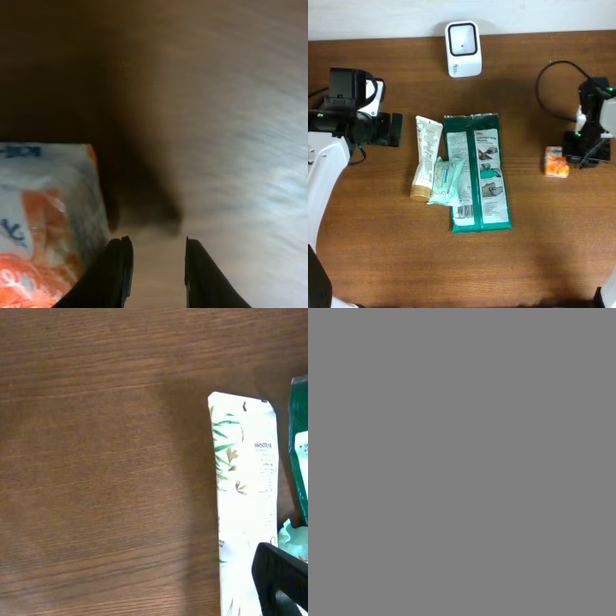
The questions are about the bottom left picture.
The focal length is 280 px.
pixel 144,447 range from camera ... 239 mm.
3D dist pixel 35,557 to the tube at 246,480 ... 178 mm.
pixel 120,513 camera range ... 234 mm.
